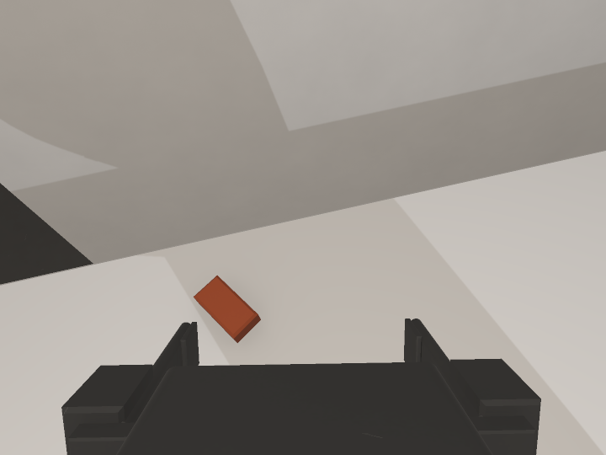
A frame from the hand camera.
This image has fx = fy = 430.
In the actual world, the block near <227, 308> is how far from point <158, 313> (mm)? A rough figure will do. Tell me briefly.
Around 43 millimetres.
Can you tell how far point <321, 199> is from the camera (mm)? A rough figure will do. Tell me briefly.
589 millimetres or so.
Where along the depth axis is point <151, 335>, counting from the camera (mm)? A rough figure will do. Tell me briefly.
That's 228 millimetres.
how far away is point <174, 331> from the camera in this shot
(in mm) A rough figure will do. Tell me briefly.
Maybe 228 millimetres.
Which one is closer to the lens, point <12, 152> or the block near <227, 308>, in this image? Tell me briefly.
The block near <227, 308>, I think.
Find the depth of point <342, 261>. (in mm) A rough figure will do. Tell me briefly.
240 millimetres, roughly.
